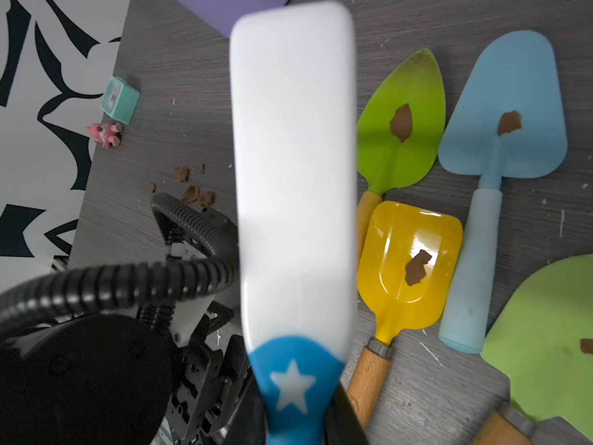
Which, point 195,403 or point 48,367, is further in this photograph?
point 195,403

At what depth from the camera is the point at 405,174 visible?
0.24 meters

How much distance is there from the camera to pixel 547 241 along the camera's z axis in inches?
7.15

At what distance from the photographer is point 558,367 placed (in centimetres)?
16.8

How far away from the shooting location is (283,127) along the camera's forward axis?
6.6 cm

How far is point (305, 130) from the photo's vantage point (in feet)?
0.21

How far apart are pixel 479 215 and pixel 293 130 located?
0.18 m

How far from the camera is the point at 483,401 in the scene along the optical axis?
189 millimetres

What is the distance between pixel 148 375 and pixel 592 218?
261 mm

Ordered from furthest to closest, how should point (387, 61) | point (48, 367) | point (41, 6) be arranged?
point (41, 6) → point (387, 61) → point (48, 367)

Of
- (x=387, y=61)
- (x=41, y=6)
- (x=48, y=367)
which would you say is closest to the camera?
(x=48, y=367)

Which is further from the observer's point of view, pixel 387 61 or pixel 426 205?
pixel 387 61

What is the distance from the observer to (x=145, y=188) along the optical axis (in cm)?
45.5

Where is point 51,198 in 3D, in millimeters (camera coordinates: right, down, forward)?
(-501, -47, 576)

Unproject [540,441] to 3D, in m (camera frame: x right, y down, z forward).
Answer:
(0.150, 0.125, 0.170)

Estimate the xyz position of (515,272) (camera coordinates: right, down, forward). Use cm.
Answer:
(14.8, 3.2, 18.9)

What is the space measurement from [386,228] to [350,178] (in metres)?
0.17

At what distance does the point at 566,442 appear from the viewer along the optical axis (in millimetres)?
164

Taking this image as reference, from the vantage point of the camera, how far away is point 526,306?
179 mm

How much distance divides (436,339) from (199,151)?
0.35m

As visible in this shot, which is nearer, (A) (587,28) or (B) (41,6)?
(A) (587,28)

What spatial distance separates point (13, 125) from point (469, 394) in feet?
2.50

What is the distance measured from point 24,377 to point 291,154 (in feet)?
0.37
